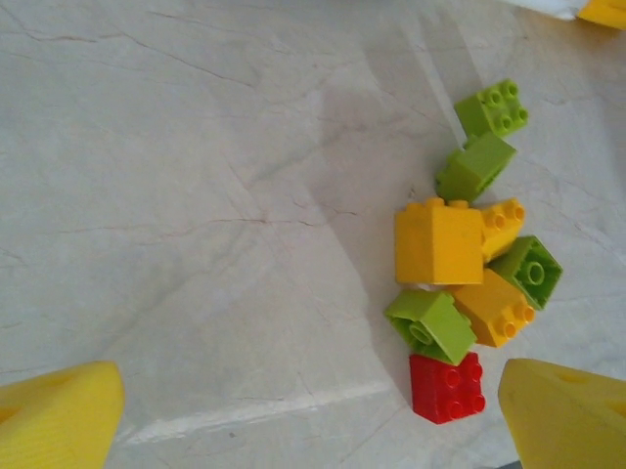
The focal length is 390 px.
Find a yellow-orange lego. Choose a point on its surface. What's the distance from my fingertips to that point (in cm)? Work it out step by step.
Where the fingertips would meet: at (310, 380), depth ≈ 9.3 cm
Yellow-orange lego: at (437, 234), depth ≈ 18.5 cm
Forward = object depth - fingertip depth = 18.5 - 9.3 = 9.2 cm
Right of the fingertips ≈ 6.2 cm
Down from the fingertips ≈ -3.6 cm
Straight-line distance = √(forward² + right² + down²) = √(9.2² + 6.2² + (-3.6)²) = 11.7 cm
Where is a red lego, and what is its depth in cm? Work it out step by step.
Pixel: (446, 393)
Edge pixels: (412, 390), (481, 385)
Apparent size = √((481 - 412)² + (390 - 385)²) = 69 px
Real size ≈ 3.5 cm
Depth = focal length · real size / apparent size = 390 · 3.5 / 69 = 19.8 cm
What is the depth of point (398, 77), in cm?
22.4
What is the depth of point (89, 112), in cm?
16.0
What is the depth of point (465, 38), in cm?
24.7
